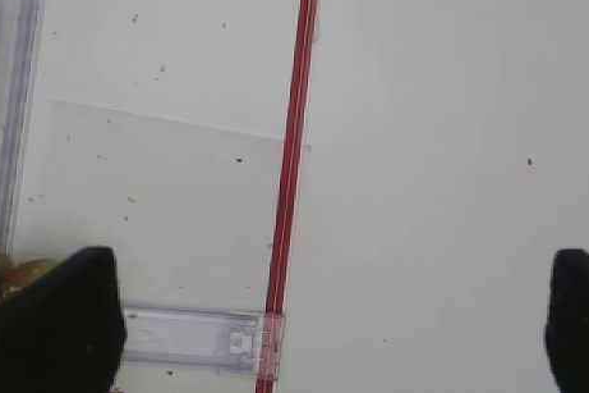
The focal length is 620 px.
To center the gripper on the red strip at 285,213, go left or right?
left
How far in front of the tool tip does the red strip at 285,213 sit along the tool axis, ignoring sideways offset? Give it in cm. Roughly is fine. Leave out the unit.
24
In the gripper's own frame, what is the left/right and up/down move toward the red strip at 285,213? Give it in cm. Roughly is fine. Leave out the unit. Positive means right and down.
-3, 12
